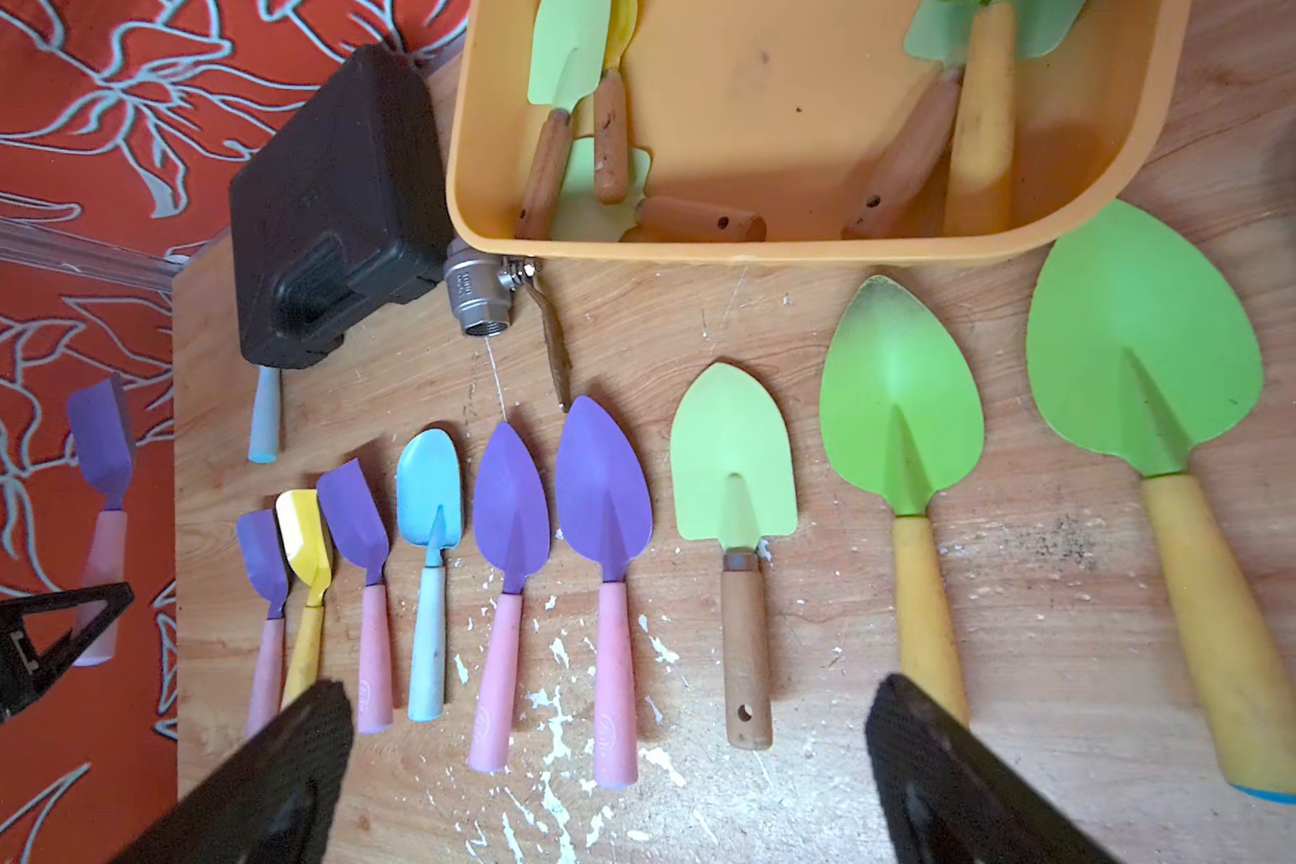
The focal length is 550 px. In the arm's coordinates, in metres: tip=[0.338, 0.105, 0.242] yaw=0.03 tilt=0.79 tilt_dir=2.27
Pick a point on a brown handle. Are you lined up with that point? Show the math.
Brown handle: at (744, 609)
Spot straight below the gripper: (844, 550)
Gap right in the picture ≈ -0.047 m
Gap up in the picture ≈ -0.030 m
Picture right, in the arm's axes = (cos(yaw), sin(yaw)) = (cos(0.03), sin(0.03)) = (1.000, 0.030)
Picture up, in the arm's axes = (-sin(yaw), cos(yaw)) = (-0.030, 1.000)
Move = gap right × picture right + gap up × picture up = -0.047 × (1.000, 0.030) + (-0.030) × (-0.030, 1.000) = (-0.046, -0.031) m
Target = tip + move = (0.338, 0.105) + (-0.046, -0.031) = (0.292, 0.074) m
Distance to move = √((-0.046)² + (-0.031)²) = 0.055 m
Lined up (within 0.02 m)? 0.055 ≥ 0.02, so no
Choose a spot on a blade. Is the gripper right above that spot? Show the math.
Blade: at (511, 525)
Spot straight below the gripper: (844, 550)
Gap right in the picture ≈ -0.221 m
Gap up in the picture ≈ 0.001 m
Picture right, in the arm's axes = (cos(yaw), sin(yaw)) = (cos(0.03), sin(0.03)) = (1.000, 0.030)
Picture up, in the arm's axes = (-sin(yaw), cos(yaw)) = (-0.030, 1.000)
Move = gap right × picture right + gap up × picture up = -0.221 × (1.000, 0.030) + 0.001 × (-0.030, 1.000) = (-0.221, -0.006) m
Target = tip + move = (0.338, 0.105) + (-0.221, -0.006) = (0.117, 0.099) m
Distance to move = √((-0.221)² + (-0.006)²) = 0.221 m
Lined up (within 0.02 m)? 0.221 ≥ 0.02, so no
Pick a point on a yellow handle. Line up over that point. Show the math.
Yellow handle: at (1257, 735)
Spot straight below the gripper: (844, 550)
Gap right in the picture ≈ 0.134 m
Gap up in the picture ≈ -0.044 m
Picture right, in the arm's axes = (cos(yaw), sin(yaw)) = (cos(0.03), sin(0.03)) = (1.000, 0.030)
Picture up, in the arm's axes = (-sin(yaw), cos(yaw)) = (-0.030, 1.000)
Move = gap right × picture right + gap up × picture up = 0.134 × (1.000, 0.030) + (-0.044) × (-0.030, 1.000) = (0.135, -0.040) m
Target = tip + move = (0.338, 0.105) + (0.135, -0.040) = (0.473, 0.065) m
Distance to move = √(0.135² + (-0.040)²) = 0.141 m
Lined up before the move (within 0.02 m)? 0.141 ≥ 0.02, so no
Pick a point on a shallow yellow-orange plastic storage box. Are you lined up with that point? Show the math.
Shallow yellow-orange plastic storage box: at (771, 76)
Spot straight below the gripper: (844, 550)
Gap right in the picture ≈ -0.028 m
Gap up in the picture ≈ 0.255 m
Picture right, in the arm's axes = (cos(yaw), sin(yaw)) = (cos(0.03), sin(0.03)) = (1.000, 0.030)
Picture up, in the arm's axes = (-sin(yaw), cos(yaw)) = (-0.030, 1.000)
Move = gap right × picture right + gap up × picture up = -0.028 × (1.000, 0.030) + 0.255 × (-0.030, 1.000) = (-0.036, 0.254) m
Target = tip + move = (0.338, 0.105) + (-0.036, 0.254) = (0.302, 0.359) m
Distance to move = √((-0.036)² + 0.254²) = 0.257 m
Lined up (within 0.02 m)? 0.257 ≥ 0.02, so no
